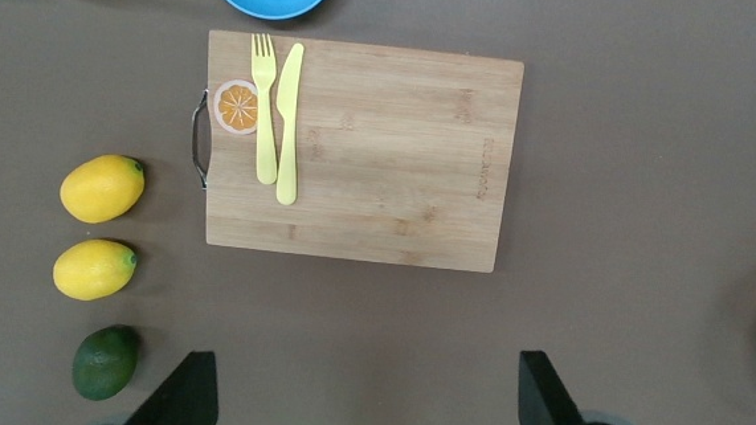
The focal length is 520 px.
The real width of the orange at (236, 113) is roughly 43mm.
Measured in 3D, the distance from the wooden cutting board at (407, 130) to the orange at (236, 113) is 181mm.
